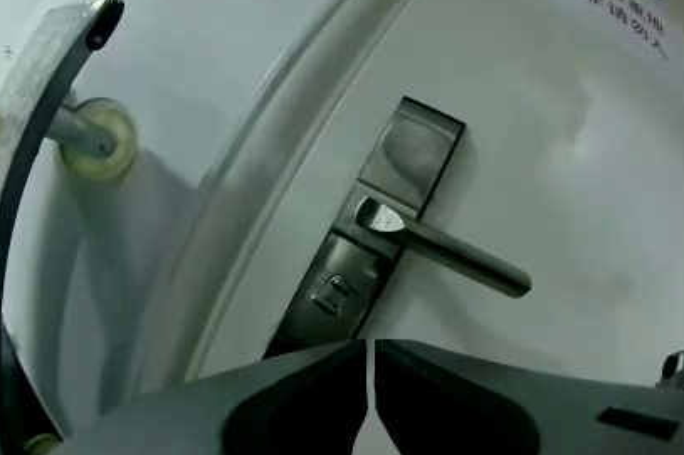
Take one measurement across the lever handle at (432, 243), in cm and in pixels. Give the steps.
Actual span ≈ 13.1 cm
Edges: (356, 207), (528, 290)
Span in the image = √((528 - 356)² + (290 - 207)²) = 191 px
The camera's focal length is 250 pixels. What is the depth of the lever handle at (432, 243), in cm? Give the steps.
Depth = focal length × actual span / span in the image = 250 × 13.1 / 191 = 17.1 cm
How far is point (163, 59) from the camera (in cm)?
34.3
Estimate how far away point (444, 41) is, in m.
0.250
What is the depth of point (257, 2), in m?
0.329
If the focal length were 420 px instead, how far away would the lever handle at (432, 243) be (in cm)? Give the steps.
Depth = focal length × actual span / span in the image = 420 × 13.1 / 191 = 28.8 cm
